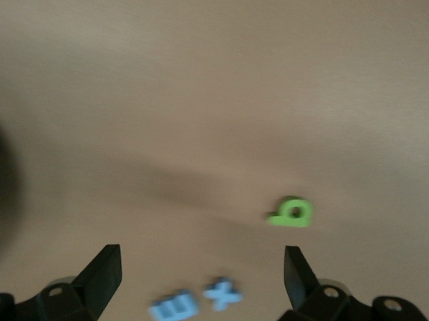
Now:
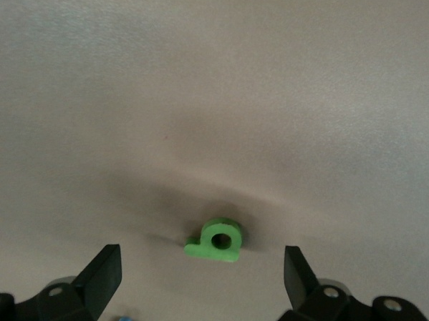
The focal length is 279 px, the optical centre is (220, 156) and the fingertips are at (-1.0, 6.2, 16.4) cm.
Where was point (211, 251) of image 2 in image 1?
[288, 220]
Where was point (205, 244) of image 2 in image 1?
[282, 215]
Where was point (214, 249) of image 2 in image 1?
[290, 218]
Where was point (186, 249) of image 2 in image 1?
[268, 220]
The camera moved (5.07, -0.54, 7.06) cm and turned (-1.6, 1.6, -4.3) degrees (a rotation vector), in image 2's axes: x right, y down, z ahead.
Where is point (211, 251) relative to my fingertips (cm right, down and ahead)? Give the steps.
In image 1: (288, 220)
Lens distortion: small
Without the rotation = (288, 220) rotated by (1.6, -1.6, 4.3) degrees = (275, 216)
Shift in x = 275 - 211 = 64 px
Pixels from centre = 275 - 220 = 55 px
Depth = (focal length × move right - pixels from centre × move ahead) / shift = (279 × 5.07 - 55 × 7.06) / 64 = (1414.53 - 388.3) / 64 = 1026.23 / 64 = 16.0 cm
Right of the camera = (x - centre x) × depth / focal length = (211 - 220) × 16.0 / 279 = -0.5 cm
Down from the camera = (y - centre y) × depth / focal length = (251 - 156) × 16.0 / 279 = 5.4 cm
Offset = (right, down, depth) - fingertips = (-0.5, 5.4, 16.0) - (-1.0, 6.2, 16.4) = (0.5, -0.8, -0.4) cm
Is that point where the fingertips would close? yes
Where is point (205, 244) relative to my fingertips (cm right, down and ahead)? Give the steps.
In image 1: (282, 215)
Lens distortion: small
Without the rotation = (282, 215) rotated by (1.6, -1.6, 4.3) degrees = (269, 211)
Shift in x = 269 - 205 = 64 px
Pixels from centre = 269 - 220 = 49 px
Depth = (focal length × move right - pixels from centre × move ahead) / shift = (279 × 5.07 - 49 × 7.06) / 64 = (1414.53 - 345.94) / 64 = 1068.59 / 64 = 16.7 cm
Right of the camera = (x - centre x) × depth / focal length = (205 - 220) × 16.7 / 279 = -0.9 cm
Down from the camera = (y - centre y) × depth / focal length = (244 - 156) × 16.7 / 279 = 5.3 cm
Offset = (right, down, depth) - fingertips = (-0.9, 5.3, 16.7) - (-1.0, 6.2, 16.4) = (0.1, -0.9, 0.3) cm
Is that point where the fingertips would close? yes
